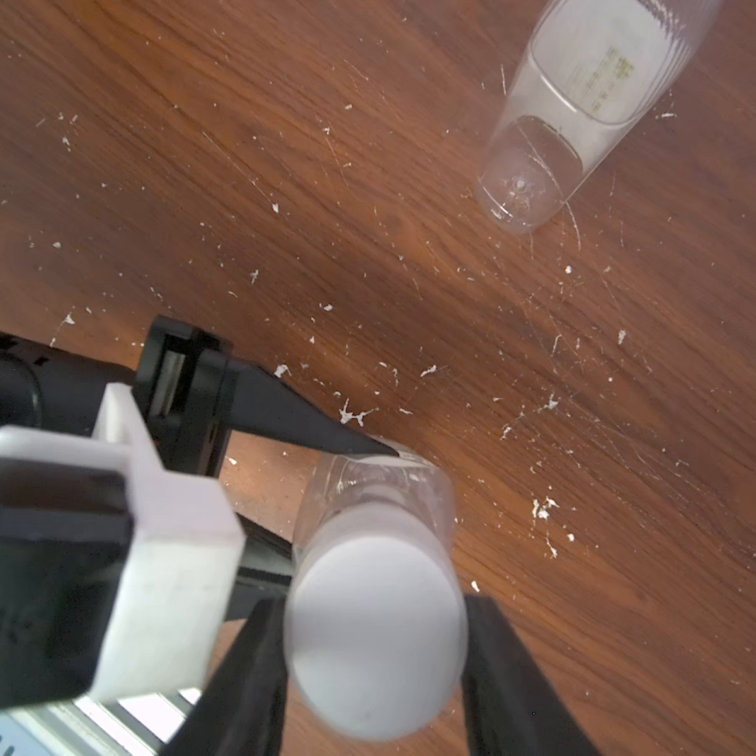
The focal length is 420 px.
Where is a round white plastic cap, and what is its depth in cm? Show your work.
Location: (377, 627)
Opposite edges: (285, 621), (466, 621)
Size in pixels = 466 − 285 = 181 px
True size ≈ 3.5 cm
Distance from the camera = focal length × true size ÷ size in pixels = 420 × 3.5 ÷ 181 = 8.1 cm
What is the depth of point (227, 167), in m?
0.320
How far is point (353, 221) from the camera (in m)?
0.317
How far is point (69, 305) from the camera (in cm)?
30.8
